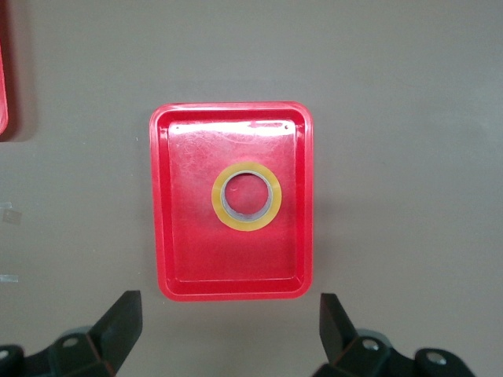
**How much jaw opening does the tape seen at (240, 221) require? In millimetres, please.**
About 111 millimetres.

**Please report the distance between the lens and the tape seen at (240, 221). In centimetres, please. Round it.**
48 centimetres, roughly.

